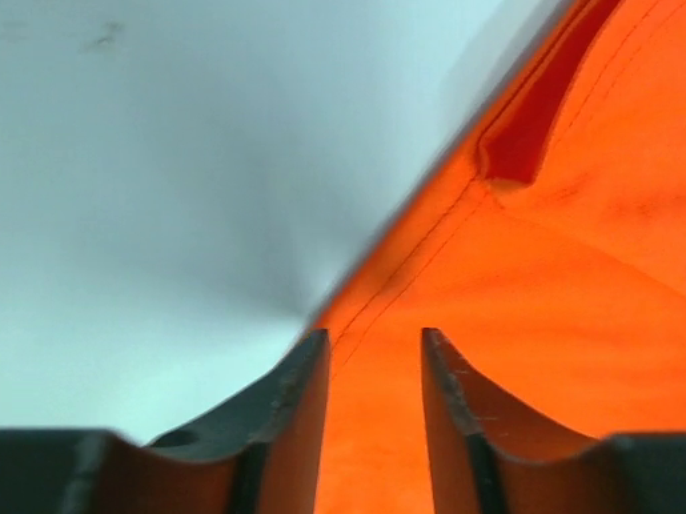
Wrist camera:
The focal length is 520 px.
Prompt: Given the point at (396, 195) and the point at (171, 161), return the one farther from the camera. Use a full sentence.
Response: Between the point at (396, 195) and the point at (171, 161), the more distant from the lens is the point at (396, 195).

Prompt: Estimate depth: the point at (208, 284). Use a full sentence.
Response: The point at (208, 284) has a depth from the camera of 139 mm.

Prompt: For this image, is the camera closer to the point at (169, 100) or not, when compared with the point at (668, 274)?
Response: yes

Prompt: Can you tell how much farther the camera is from the point at (76, 378) than from the point at (400, 8)? Use a full sentence.
Response: The point at (76, 378) sits deeper in the scene than the point at (400, 8), by 32 mm.

